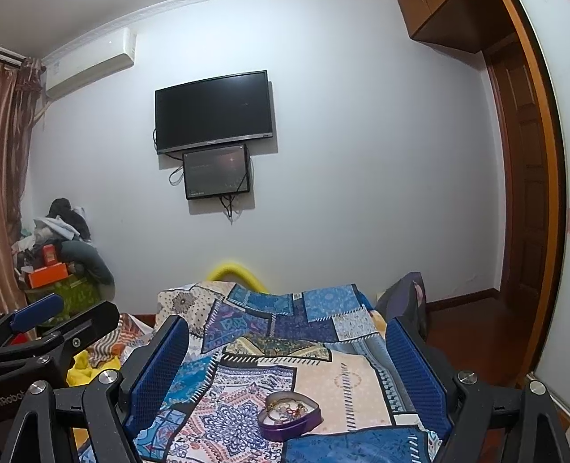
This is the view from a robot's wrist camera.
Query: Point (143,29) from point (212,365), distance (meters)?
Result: approximately 2.257 meters
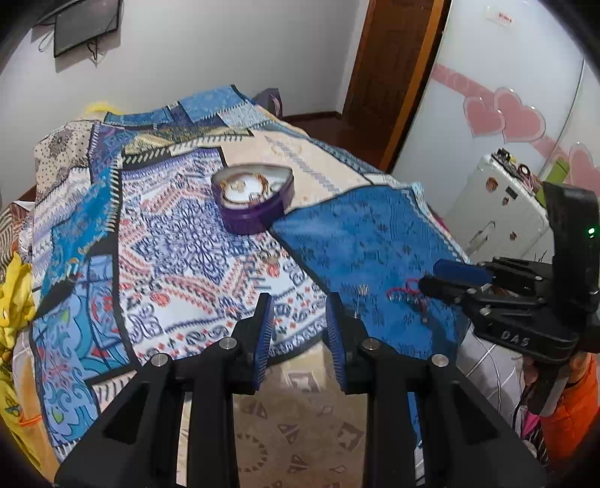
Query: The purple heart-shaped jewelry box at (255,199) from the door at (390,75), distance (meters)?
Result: approximately 1.936 meters
